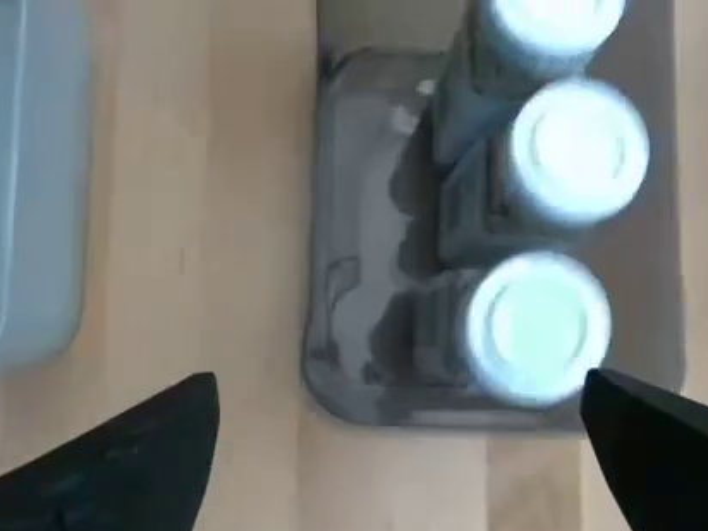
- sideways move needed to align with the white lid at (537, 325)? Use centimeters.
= right: 5.0
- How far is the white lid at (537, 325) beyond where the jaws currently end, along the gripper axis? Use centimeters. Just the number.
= 6.3
